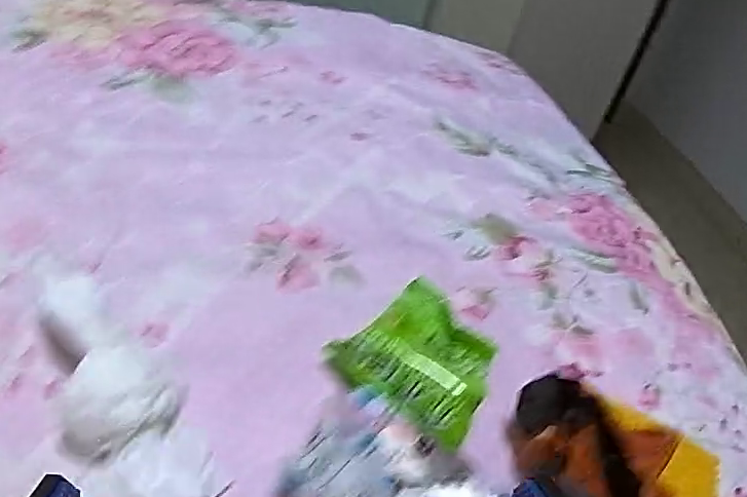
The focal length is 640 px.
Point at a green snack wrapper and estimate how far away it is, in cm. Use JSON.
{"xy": [416, 358], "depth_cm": 21.8}
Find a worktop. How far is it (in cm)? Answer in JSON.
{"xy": [87, 131], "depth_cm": 30.6}
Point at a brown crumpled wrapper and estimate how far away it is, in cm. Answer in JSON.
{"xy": [575, 451], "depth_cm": 17.6}
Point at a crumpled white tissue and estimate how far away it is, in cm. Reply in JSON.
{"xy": [113, 393], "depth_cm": 18.7}
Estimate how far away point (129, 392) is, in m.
0.189
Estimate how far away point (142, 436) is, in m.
0.192
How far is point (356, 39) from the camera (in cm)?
45.2
